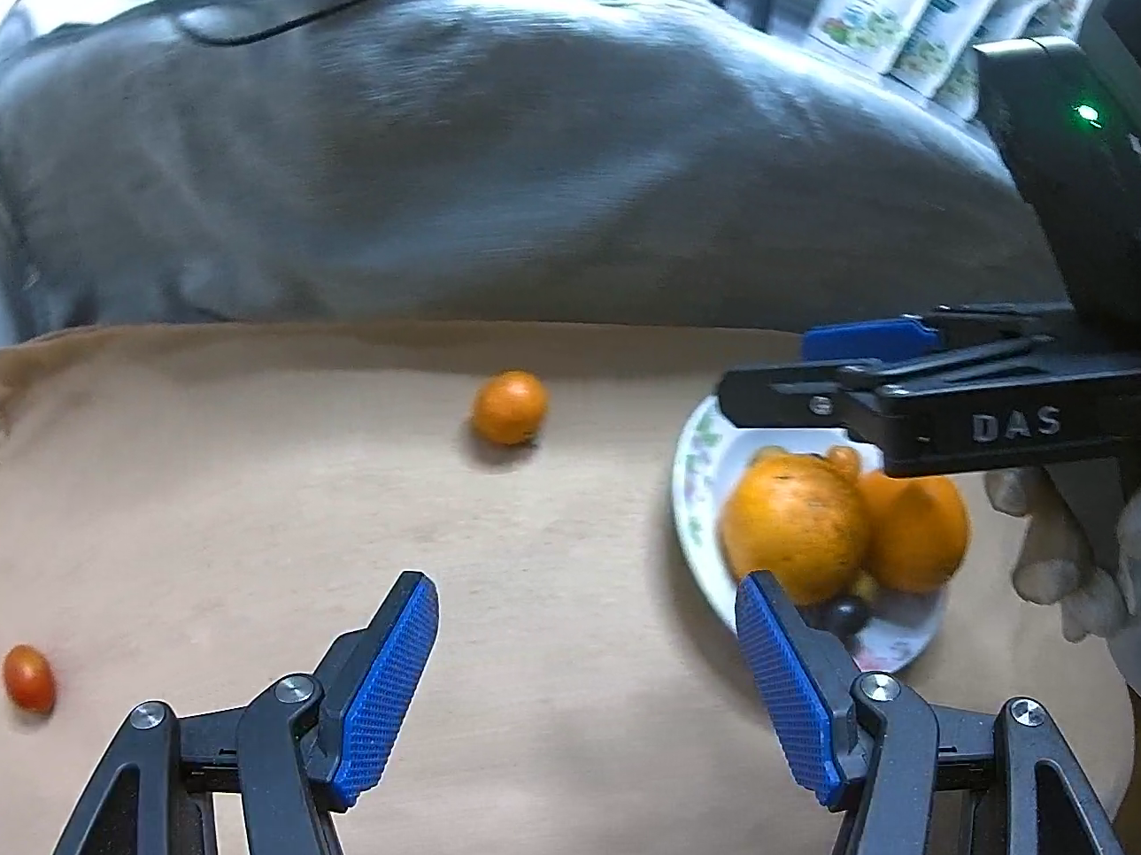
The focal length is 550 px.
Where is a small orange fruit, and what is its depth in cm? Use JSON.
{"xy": [511, 403], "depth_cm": 25.5}
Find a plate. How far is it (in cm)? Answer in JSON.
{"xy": [713, 450], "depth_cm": 27.6}
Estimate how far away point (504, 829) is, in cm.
17.5
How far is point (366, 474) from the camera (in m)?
0.248
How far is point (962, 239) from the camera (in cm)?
28.9
